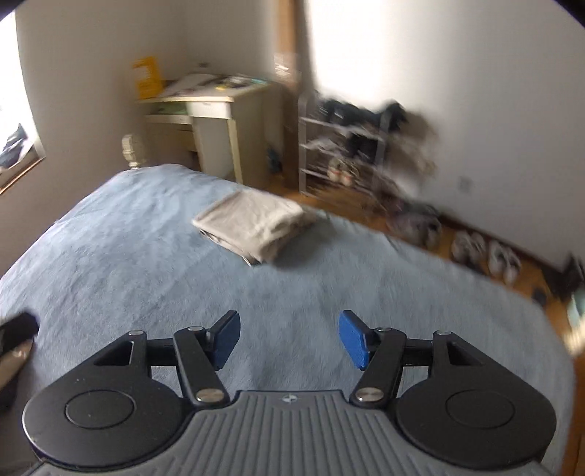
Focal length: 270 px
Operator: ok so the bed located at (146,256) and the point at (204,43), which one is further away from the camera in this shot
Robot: The point at (204,43).
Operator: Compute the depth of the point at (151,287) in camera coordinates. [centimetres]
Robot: ~58.1 centimetres.
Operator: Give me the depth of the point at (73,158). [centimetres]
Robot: ~111.5 centimetres.
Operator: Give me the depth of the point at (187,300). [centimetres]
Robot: ~55.3 centimetres.
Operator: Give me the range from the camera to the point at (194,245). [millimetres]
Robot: ~669 millimetres.
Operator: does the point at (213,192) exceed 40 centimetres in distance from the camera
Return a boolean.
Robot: True
